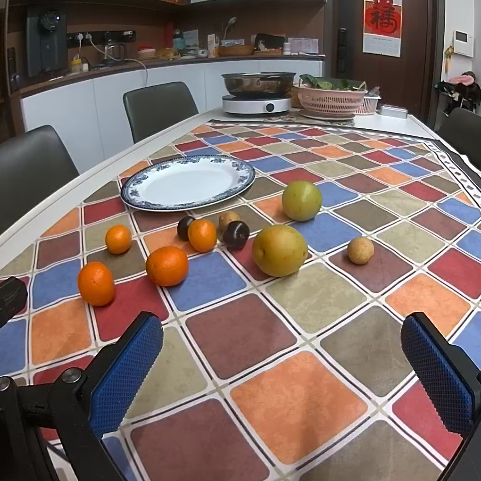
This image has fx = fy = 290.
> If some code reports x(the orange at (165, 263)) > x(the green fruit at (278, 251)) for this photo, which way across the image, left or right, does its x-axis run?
Left
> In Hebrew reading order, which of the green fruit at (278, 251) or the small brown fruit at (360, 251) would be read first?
The small brown fruit
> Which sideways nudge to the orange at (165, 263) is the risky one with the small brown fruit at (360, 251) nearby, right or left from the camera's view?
Right
